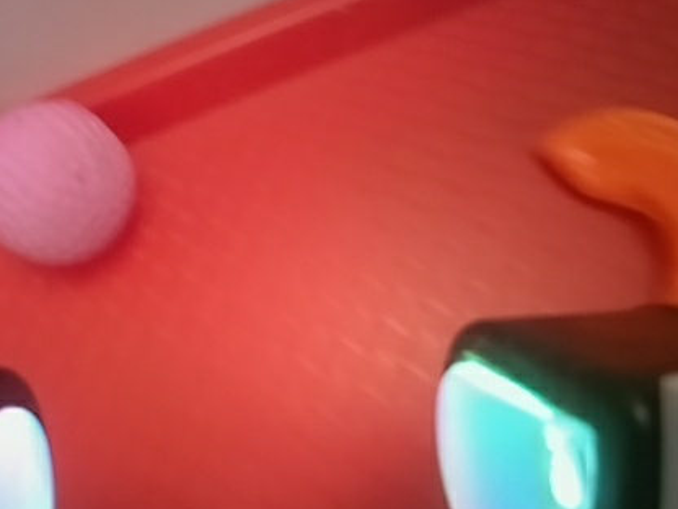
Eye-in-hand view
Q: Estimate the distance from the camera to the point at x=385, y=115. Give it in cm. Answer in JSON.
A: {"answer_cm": 15.6}
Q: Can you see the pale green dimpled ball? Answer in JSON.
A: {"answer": false}
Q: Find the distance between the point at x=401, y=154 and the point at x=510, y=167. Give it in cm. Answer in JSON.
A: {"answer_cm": 2.9}
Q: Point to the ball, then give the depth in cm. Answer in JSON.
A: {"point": [54, 180], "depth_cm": 12.1}
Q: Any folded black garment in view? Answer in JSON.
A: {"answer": false}
